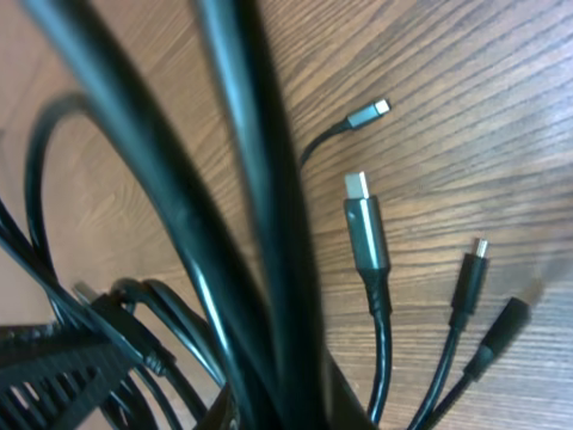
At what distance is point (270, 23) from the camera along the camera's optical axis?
300mm

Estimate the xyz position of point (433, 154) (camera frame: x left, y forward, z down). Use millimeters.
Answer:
(-90, 233, -37)

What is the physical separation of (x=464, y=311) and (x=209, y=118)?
0.272m

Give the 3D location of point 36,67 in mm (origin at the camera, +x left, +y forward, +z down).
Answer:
(409, 640, -242)

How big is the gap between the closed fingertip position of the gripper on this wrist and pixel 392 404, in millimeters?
234

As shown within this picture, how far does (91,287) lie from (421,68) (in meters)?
0.633

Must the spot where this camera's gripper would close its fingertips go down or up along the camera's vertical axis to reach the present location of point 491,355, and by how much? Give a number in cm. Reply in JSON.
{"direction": "down", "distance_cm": 4.8}

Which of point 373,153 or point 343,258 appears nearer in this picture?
point 373,153

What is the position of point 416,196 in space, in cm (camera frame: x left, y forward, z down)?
(-8.3, 24.5, -1.2)

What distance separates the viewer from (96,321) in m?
0.156

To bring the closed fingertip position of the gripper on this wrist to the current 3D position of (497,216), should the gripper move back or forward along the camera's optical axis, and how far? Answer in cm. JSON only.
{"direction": "forward", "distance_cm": 12.0}

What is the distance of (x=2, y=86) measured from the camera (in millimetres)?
675

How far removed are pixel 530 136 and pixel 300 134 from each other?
156 mm

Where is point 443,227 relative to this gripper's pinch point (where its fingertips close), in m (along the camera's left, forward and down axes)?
(-0.095, 0.142, -0.027)

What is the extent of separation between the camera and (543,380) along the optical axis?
214mm

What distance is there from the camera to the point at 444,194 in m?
0.233

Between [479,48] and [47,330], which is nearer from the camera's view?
[47,330]

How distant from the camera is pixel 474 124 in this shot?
214mm

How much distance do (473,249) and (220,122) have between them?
242 millimetres

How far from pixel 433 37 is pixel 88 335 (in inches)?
9.10

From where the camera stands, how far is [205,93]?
1.197 ft

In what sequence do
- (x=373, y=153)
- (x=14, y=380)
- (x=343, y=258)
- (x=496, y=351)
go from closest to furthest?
(x=14, y=380) → (x=496, y=351) → (x=373, y=153) → (x=343, y=258)

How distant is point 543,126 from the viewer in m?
0.192

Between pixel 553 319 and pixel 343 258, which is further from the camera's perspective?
pixel 343 258

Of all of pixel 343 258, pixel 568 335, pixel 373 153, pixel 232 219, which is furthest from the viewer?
pixel 232 219

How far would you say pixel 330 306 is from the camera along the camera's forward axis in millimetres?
312

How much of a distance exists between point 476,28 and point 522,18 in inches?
0.86
